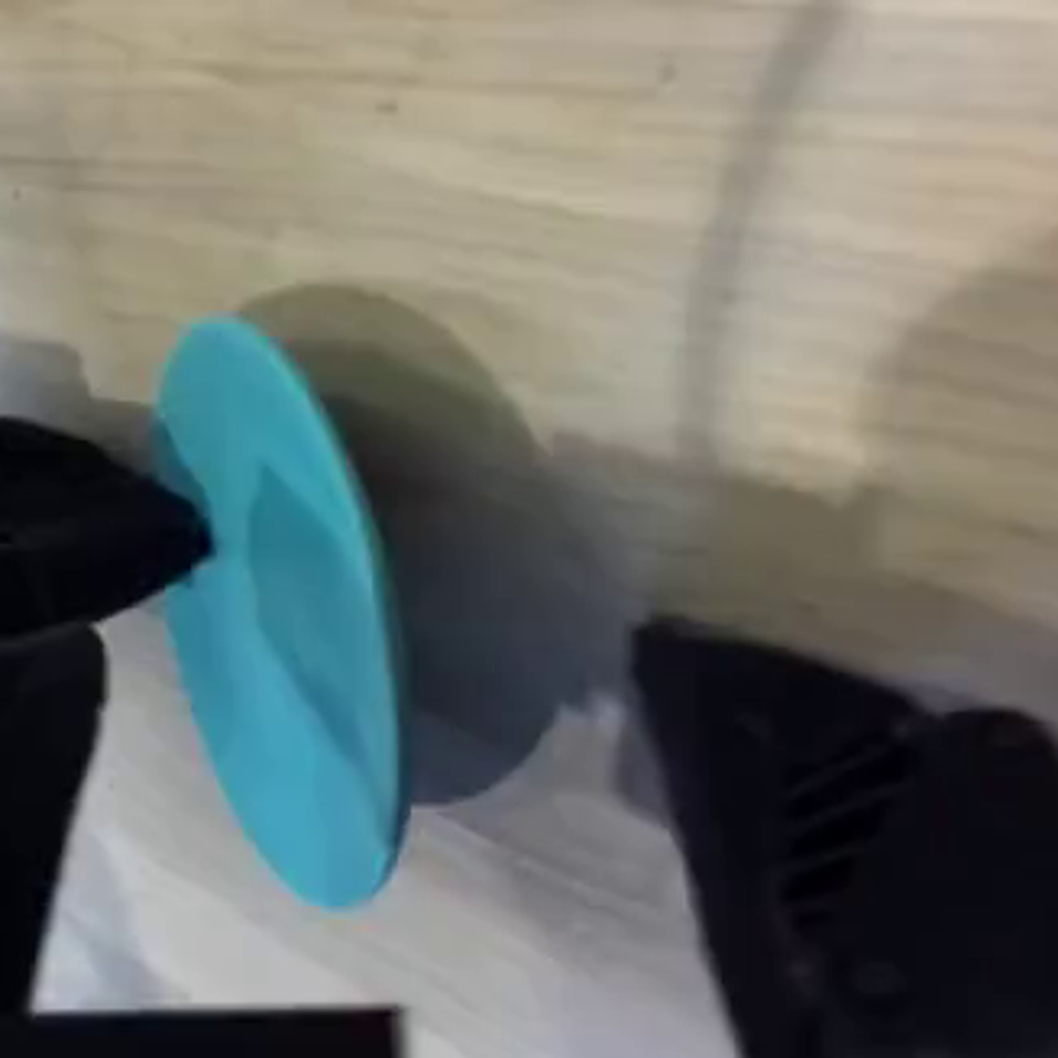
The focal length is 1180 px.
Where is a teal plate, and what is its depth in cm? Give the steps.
Pixel: (276, 613)
Edge pixels: (225, 319), (335, 907)
Span in the image = √((335 - 225)² + (907 - 319)²) = 598 px
Actual span ≈ 11.0 cm
Distance from the camera = focal length · actual span / span in the image = 1180 · 11.0 / 598 = 21.7 cm
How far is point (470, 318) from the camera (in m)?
0.207
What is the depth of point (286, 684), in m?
0.233
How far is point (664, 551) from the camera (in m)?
0.199
